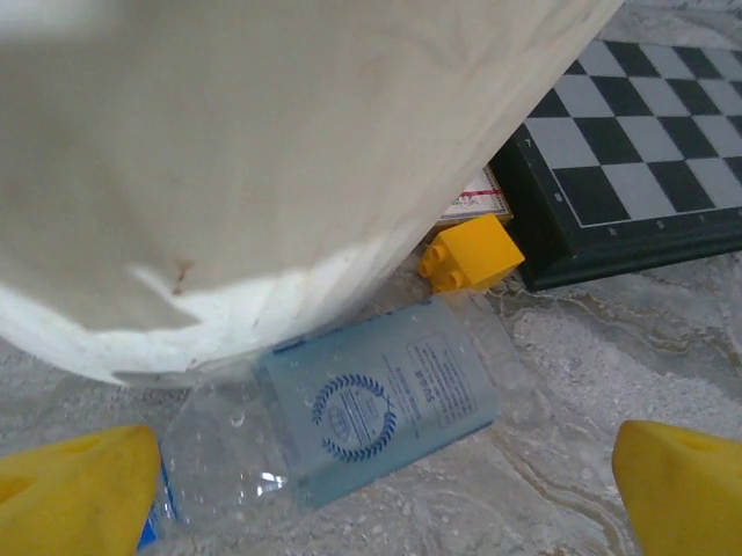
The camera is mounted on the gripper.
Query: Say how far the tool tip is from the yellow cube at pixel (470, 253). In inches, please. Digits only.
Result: 6.0
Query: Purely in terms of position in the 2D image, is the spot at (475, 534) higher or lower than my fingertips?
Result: lower
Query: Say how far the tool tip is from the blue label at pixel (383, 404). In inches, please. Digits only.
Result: 2.5
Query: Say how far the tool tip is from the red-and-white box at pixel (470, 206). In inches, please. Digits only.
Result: 7.6
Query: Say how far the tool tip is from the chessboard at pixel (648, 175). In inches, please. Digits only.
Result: 11.0
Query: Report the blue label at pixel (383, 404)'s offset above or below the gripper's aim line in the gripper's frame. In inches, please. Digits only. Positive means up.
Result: -1.4
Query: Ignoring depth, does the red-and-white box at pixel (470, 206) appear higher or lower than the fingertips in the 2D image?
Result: higher
